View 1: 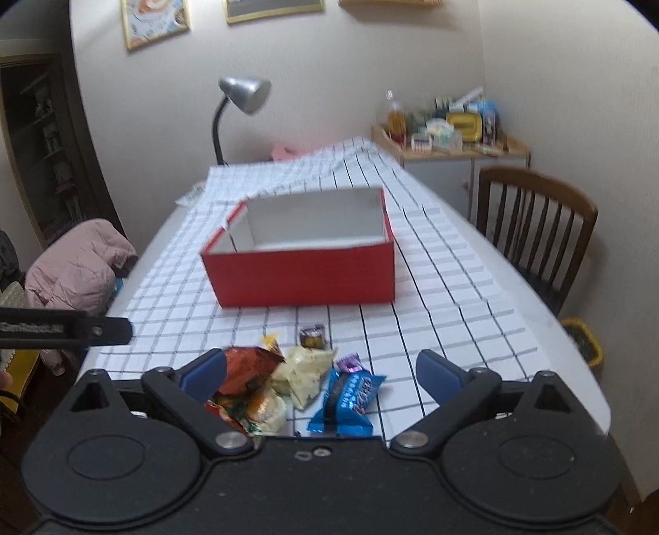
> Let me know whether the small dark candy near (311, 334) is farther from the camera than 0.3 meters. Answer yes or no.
Yes
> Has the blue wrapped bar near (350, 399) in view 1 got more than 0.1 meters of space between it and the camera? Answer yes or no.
Yes
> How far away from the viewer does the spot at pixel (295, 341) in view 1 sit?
About 0.421 meters
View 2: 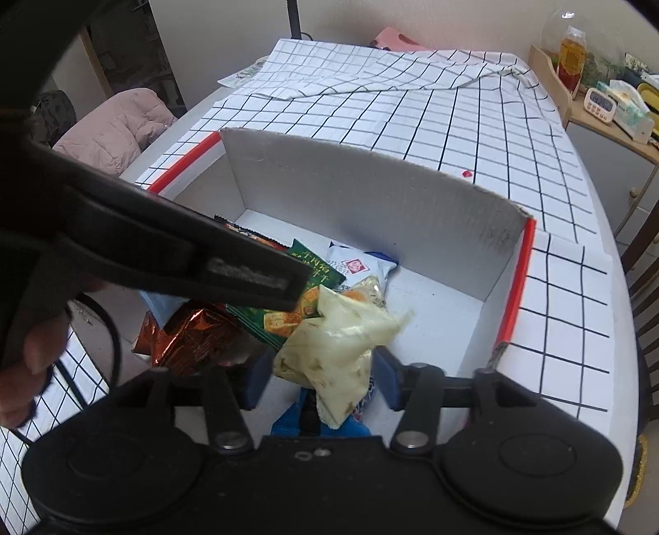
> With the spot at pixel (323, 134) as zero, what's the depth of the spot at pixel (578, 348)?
About -0.220 meters
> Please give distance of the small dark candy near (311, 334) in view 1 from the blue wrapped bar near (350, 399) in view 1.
About 0.112 meters
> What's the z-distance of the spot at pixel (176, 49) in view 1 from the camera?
About 0.894 meters
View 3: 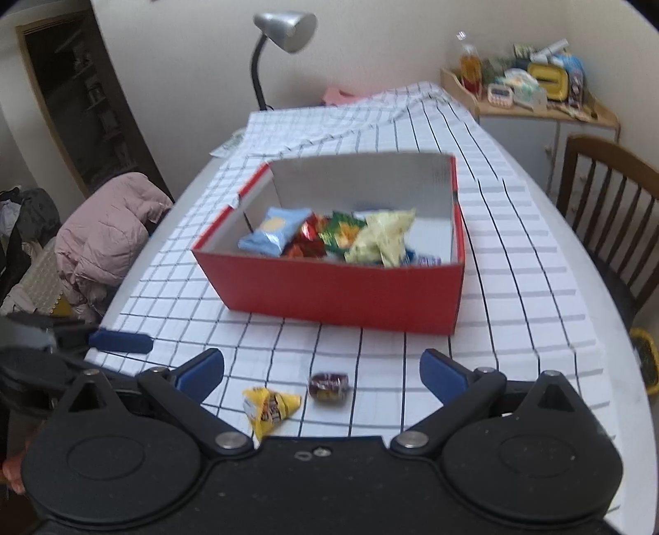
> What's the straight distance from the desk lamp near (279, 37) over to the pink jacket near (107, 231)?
About 0.859 meters
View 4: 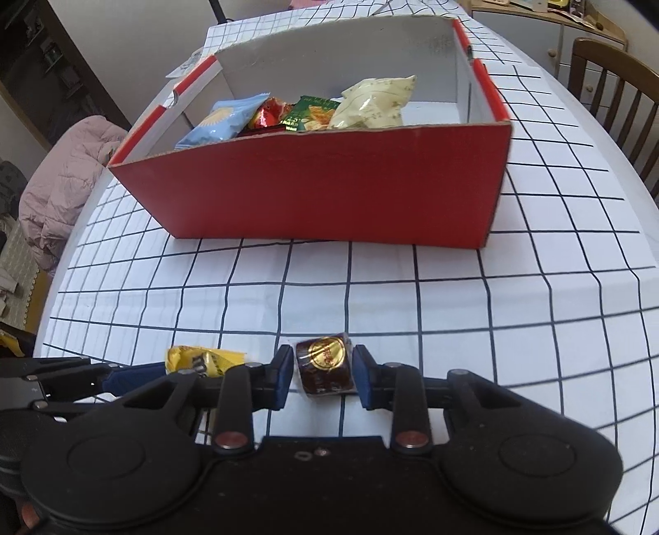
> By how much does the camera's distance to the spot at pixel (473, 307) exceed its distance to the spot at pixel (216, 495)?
About 0.145 meters
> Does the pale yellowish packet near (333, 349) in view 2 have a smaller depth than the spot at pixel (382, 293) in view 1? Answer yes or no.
Yes
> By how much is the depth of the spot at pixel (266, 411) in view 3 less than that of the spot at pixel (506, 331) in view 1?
0.120 meters
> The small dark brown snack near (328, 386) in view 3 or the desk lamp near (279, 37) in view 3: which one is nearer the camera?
The small dark brown snack
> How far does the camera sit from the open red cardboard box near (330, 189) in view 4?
About 0.178 meters
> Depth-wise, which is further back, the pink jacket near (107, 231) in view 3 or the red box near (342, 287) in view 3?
The pink jacket
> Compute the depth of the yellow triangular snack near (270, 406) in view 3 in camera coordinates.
About 0.259 meters
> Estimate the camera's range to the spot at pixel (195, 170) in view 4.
About 0.180 meters
